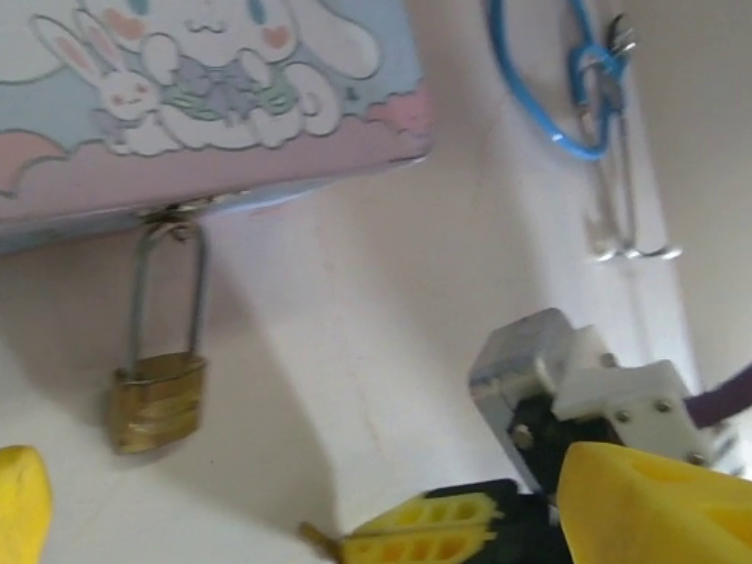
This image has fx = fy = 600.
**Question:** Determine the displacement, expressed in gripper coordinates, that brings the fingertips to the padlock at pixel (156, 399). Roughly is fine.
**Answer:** left: 4 cm, down: 4 cm, forward: 7 cm

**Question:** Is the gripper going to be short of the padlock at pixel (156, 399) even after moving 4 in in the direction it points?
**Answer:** no

